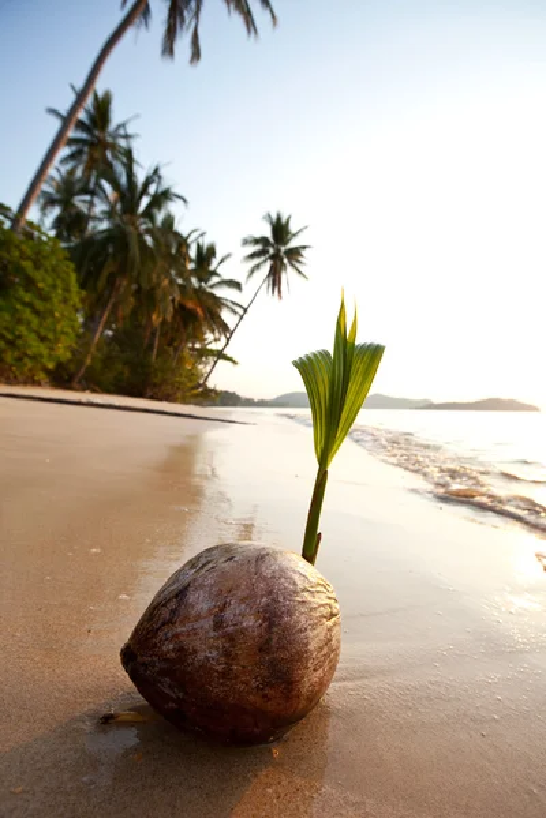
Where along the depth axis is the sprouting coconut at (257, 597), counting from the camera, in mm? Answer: Roughly 470mm from the viewpoint.
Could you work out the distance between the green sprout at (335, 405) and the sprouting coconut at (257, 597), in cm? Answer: Best guess: 25.3cm.
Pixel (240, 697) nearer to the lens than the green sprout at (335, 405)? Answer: Yes.
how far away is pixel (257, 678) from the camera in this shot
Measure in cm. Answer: Depth: 44.8cm.
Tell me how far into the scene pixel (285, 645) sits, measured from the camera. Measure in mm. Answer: Maybe 460mm.
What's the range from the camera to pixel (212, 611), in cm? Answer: Roughly 46.6cm from the viewpoint.
